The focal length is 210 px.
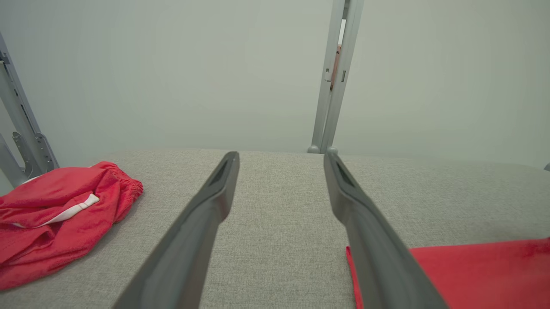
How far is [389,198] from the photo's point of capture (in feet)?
1.009

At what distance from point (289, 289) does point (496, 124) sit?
947 mm

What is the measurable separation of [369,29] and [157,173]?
632mm

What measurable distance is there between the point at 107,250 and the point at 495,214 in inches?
19.87

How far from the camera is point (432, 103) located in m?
0.670

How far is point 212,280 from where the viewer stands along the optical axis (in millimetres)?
192

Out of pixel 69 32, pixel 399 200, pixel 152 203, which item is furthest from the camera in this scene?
pixel 69 32

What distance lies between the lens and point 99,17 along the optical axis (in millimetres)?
552

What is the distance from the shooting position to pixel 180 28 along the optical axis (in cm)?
57.0

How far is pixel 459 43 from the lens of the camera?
0.585 meters

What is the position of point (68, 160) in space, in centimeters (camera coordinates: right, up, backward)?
(-78.3, -4.9, -76.6)

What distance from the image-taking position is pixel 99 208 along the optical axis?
8.60 inches

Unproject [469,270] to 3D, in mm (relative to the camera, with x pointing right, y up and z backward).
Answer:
(200, -127, -204)

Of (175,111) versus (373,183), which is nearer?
(373,183)

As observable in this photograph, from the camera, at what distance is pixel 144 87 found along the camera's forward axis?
64.4 centimetres

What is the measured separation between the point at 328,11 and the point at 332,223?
551 mm

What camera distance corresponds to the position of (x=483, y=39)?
1.901ft

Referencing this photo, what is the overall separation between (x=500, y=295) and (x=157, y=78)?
0.808m

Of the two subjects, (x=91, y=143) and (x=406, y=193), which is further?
(x=91, y=143)

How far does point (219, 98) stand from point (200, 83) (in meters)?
0.073

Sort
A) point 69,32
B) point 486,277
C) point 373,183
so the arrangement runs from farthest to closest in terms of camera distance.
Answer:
point 69,32, point 373,183, point 486,277

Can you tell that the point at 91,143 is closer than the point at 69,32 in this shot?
No

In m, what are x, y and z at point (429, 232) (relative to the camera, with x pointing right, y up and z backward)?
(0.193, -0.106, -0.254)
